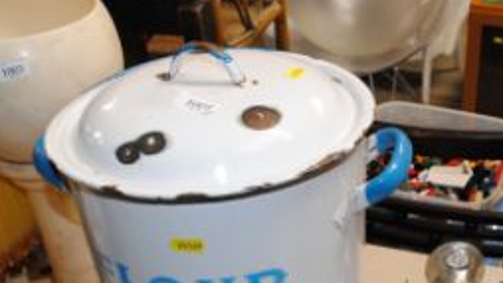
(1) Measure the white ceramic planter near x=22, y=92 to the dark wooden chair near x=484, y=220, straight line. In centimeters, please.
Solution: Around 70.3 cm, point to point.
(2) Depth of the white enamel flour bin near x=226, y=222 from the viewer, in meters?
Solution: The camera is 0.926 m from the white enamel flour bin near x=226, y=222.
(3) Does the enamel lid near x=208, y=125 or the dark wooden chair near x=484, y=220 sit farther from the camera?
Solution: My answer is the dark wooden chair.
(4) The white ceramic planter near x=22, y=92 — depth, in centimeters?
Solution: Looks like 139.7 cm.
